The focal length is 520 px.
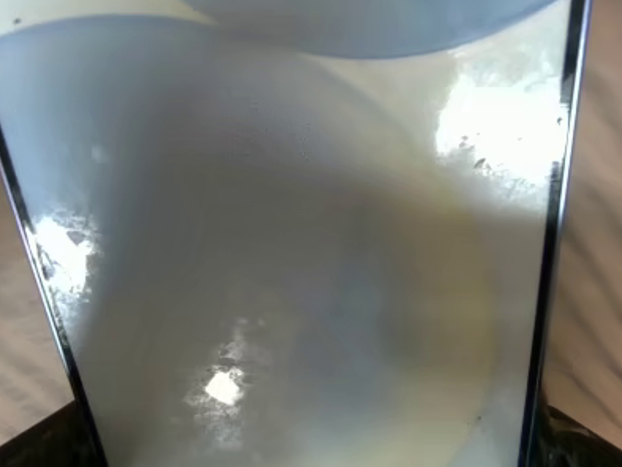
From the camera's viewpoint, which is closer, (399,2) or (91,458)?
(399,2)

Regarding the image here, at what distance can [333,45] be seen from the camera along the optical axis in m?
0.067

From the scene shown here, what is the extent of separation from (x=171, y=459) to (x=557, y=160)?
0.079 m

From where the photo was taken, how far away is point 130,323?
79 mm

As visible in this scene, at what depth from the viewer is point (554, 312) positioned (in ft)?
0.279

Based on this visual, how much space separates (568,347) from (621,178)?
0.030 metres

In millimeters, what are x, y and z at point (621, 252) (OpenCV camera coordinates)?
(50, 3, 81)

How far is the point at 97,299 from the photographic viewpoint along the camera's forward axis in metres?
0.078

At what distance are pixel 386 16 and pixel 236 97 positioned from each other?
22mm

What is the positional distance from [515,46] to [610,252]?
0.037m

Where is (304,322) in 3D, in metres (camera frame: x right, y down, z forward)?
(-0.001, 0.014, 0.080)

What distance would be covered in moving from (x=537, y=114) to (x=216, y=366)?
6.1 centimetres

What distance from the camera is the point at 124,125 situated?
6.9 centimetres

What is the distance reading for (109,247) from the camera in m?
0.075

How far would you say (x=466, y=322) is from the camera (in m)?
0.081

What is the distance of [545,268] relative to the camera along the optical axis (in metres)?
0.079

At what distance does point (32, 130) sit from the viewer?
6.9cm

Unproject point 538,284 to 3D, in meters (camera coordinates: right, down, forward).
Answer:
(0.036, 0.008, 0.079)

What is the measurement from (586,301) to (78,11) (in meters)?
0.086
